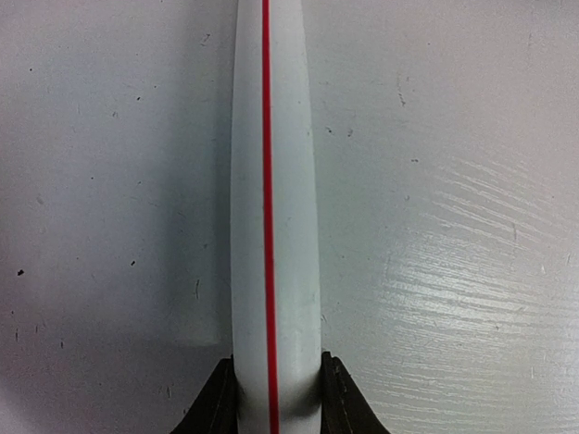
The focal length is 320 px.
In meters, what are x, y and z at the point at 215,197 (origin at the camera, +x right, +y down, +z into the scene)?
(-0.026, -0.007, 0.110)

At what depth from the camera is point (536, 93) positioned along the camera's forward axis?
10.7 centimetres

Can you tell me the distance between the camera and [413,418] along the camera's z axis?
0.091 metres

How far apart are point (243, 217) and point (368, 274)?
4.5 cm

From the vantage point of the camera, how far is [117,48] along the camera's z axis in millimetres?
127

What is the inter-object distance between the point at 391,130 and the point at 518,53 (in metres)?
0.088

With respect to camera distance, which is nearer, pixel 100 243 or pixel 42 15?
pixel 100 243

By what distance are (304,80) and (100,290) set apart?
4.50 inches

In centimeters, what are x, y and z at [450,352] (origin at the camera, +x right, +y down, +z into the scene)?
(5.7, 4.8, 9.5)

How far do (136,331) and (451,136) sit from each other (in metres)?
0.140

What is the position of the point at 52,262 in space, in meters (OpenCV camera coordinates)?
(-0.104, 0.021, 0.111)

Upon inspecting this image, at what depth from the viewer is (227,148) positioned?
112mm

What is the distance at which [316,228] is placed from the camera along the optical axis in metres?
0.104

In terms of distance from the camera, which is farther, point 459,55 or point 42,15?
point 42,15

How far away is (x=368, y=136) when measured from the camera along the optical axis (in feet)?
0.359

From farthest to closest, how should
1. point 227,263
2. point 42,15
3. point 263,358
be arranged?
point 42,15 > point 227,263 > point 263,358

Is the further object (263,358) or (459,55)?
(459,55)

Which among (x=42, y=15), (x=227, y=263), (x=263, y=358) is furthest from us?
(x=42, y=15)

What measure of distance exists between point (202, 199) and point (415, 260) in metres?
0.077

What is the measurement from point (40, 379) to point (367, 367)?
0.146 metres

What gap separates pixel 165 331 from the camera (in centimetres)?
10.3

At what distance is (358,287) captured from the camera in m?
0.101

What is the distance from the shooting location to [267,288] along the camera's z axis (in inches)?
3.66
